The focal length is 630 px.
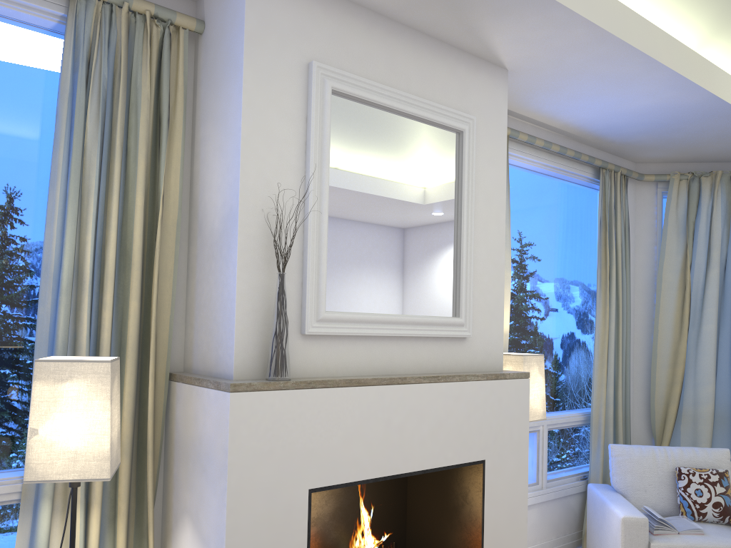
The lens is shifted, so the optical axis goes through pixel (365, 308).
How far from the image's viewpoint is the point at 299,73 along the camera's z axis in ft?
7.10

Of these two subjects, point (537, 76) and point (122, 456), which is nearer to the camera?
point (122, 456)

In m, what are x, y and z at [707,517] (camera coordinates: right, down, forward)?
(1.75, 1.07, 3.23)

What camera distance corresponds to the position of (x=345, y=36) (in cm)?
229

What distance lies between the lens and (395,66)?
8.01 ft

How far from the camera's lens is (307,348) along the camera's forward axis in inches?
85.5

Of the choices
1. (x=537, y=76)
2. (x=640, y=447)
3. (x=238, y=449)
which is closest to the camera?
(x=238, y=449)

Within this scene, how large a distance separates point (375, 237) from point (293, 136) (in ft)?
1.57

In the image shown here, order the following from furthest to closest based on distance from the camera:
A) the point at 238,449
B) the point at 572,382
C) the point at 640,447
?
the point at 572,382 → the point at 640,447 → the point at 238,449

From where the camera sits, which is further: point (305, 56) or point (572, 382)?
point (572, 382)

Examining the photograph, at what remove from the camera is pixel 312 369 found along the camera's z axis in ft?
7.17

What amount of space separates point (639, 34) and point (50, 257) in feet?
8.03

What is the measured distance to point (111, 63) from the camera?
210cm

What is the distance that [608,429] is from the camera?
394cm

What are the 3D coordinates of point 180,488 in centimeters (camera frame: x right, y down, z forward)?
(-62, 61, 213)

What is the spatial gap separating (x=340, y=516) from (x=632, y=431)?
2509 mm

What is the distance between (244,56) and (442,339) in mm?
1298

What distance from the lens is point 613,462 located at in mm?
3468

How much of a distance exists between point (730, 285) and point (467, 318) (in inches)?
99.3

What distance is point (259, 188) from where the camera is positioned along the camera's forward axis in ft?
6.77

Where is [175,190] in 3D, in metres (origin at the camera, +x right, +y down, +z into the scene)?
(-0.67, -0.41, 2.21)

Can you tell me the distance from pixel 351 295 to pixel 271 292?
0.33m
